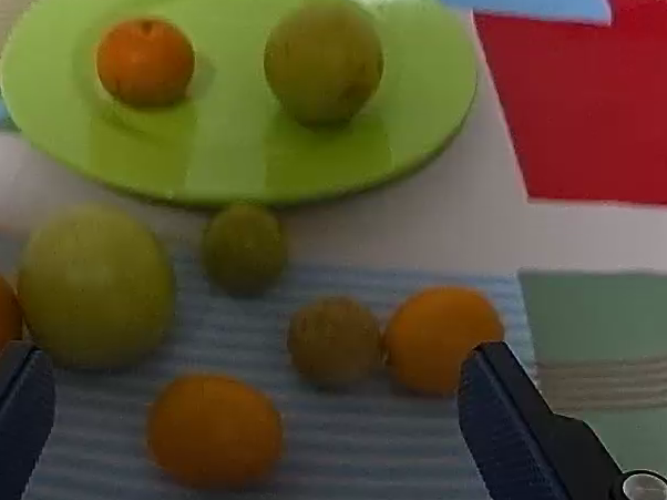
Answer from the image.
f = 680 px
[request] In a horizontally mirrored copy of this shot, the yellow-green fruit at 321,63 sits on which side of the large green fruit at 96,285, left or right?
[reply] left
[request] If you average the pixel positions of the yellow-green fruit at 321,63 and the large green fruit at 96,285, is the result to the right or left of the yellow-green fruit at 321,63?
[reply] left
